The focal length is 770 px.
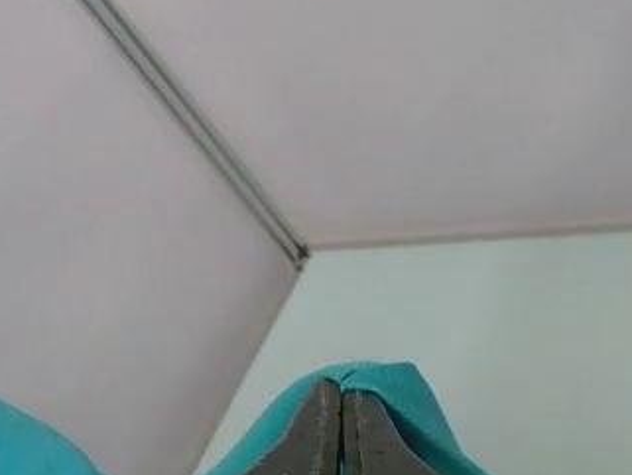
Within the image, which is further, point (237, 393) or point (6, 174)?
point (237, 393)

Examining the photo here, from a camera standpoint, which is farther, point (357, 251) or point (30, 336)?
point (357, 251)

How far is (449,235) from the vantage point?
1.130 metres

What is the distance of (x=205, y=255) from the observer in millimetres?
1213

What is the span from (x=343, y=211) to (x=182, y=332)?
0.309m

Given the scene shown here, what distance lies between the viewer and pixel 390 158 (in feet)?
3.519

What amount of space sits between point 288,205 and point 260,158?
0.101 meters

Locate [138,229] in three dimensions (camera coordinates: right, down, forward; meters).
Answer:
(-0.253, -0.010, 1.123)

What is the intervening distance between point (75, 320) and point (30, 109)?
0.277 metres

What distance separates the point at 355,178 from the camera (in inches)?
44.72

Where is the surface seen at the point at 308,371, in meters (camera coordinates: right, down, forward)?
(-0.010, 0.189, 1.078)

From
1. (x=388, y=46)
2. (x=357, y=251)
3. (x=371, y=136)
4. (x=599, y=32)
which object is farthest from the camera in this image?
(x=357, y=251)

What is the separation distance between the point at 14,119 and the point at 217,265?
37.8 cm

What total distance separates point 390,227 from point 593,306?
38.2 centimetres

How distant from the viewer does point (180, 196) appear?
118.3cm

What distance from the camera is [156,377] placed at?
1128mm

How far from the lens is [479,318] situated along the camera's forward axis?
0.972m

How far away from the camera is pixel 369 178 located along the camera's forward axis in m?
1.122

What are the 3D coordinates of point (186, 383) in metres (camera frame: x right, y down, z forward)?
(-0.197, 0.222, 1.168)

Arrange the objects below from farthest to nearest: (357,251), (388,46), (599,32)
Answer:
(357,251) → (388,46) → (599,32)

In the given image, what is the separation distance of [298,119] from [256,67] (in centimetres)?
9.2

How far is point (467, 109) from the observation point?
0.942 m
